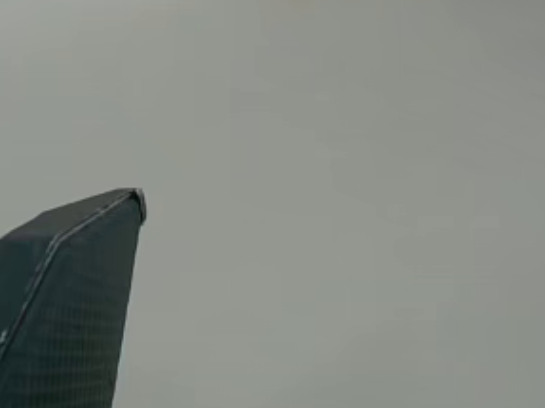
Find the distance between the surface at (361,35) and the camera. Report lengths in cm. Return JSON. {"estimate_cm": 31.8}
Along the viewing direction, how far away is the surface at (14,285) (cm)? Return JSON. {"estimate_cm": 7.1}
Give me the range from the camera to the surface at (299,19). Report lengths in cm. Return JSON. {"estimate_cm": 33.0}
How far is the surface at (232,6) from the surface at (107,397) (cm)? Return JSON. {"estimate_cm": 27.8}
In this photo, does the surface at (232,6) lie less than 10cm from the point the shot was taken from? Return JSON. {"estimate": false}
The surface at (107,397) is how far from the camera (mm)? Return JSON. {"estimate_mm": 87}
